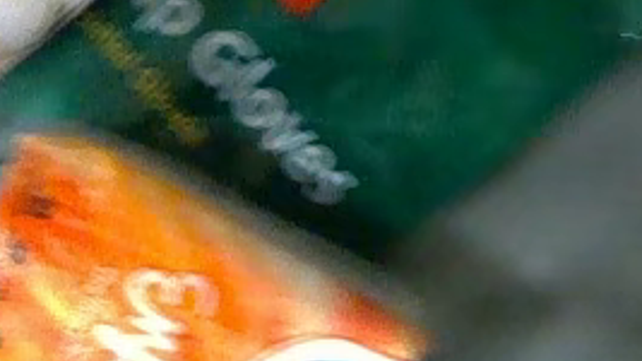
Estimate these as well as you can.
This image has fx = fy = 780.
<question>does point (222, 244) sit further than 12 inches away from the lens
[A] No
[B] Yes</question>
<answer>[A] No</answer>
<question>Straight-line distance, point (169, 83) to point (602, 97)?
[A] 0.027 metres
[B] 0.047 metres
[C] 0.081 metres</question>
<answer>[C] 0.081 metres</answer>
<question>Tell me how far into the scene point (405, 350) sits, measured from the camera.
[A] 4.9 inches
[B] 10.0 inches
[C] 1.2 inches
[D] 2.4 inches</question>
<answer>[A] 4.9 inches</answer>
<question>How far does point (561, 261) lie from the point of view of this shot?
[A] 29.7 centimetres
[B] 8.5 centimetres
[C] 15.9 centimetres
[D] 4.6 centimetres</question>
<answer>[C] 15.9 centimetres</answer>
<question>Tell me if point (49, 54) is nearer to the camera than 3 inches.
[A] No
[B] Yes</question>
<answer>[A] No</answer>
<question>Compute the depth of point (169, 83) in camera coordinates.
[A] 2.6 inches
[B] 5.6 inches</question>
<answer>[B] 5.6 inches</answer>
